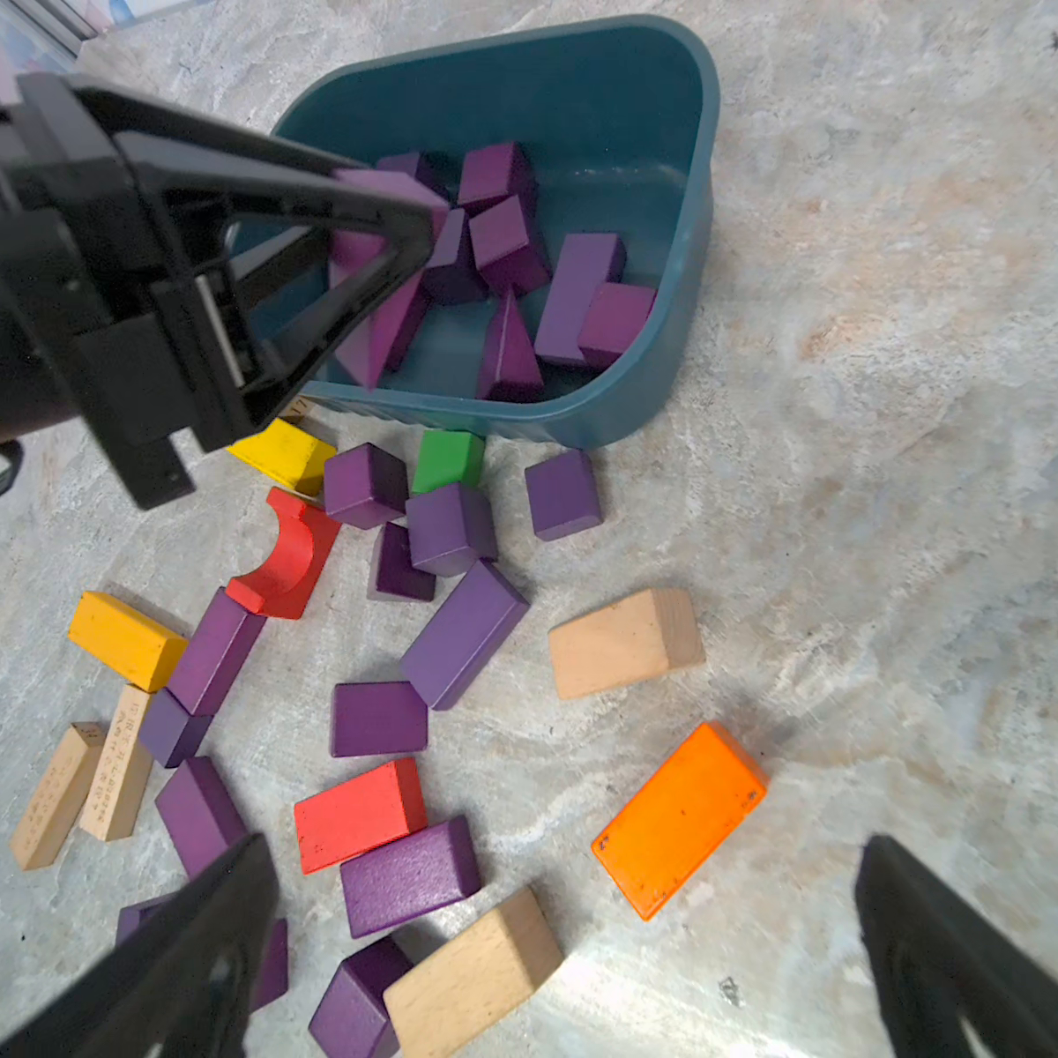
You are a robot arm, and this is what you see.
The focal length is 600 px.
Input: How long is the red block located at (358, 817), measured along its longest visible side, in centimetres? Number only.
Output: 6.4
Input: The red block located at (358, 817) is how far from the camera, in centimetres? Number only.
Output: 27.5
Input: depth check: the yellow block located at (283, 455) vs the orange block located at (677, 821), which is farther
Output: yellow block
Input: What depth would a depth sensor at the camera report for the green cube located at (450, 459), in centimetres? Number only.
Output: 29.6
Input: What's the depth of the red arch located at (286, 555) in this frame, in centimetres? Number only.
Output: 32.7
